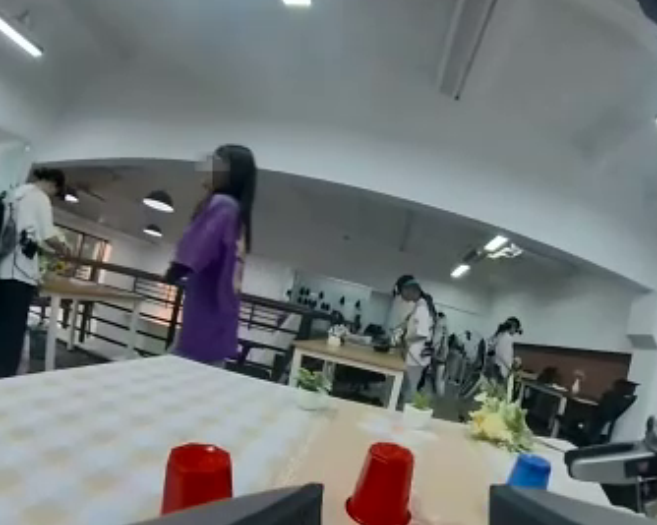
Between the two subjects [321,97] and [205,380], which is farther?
[321,97]

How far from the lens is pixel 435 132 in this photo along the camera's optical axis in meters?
2.81

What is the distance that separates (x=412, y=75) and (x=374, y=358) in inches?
113.42

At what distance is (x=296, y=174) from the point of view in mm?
2896

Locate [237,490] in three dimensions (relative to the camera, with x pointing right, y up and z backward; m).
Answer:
(-0.111, -0.229, -0.259)

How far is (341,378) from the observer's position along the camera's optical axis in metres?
3.31

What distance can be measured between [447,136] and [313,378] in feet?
9.47

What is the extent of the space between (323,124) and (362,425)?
9.772 feet

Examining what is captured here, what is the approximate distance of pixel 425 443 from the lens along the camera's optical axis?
1.583ft

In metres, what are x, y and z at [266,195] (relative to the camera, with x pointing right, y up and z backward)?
(-1.123, 1.215, -5.685)

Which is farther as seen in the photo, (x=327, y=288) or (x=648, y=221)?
(x=327, y=288)

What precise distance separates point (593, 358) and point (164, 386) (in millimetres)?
4533

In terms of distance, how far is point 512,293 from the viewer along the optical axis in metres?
4.57

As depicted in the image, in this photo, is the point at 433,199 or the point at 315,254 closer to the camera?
the point at 433,199

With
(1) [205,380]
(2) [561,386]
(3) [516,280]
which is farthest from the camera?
(3) [516,280]

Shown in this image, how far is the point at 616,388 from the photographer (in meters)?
1.90

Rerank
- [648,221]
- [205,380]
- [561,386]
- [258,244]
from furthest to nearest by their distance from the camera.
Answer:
[258,244], [561,386], [648,221], [205,380]

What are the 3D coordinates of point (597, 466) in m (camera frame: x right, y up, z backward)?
(0.278, -0.204, -0.179)

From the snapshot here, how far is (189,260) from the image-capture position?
115.1 centimetres

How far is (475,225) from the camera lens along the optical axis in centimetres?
265.8

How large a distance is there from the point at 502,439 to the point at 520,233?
2.48 metres

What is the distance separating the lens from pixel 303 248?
5.40 metres

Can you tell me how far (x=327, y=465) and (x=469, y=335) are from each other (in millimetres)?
4937
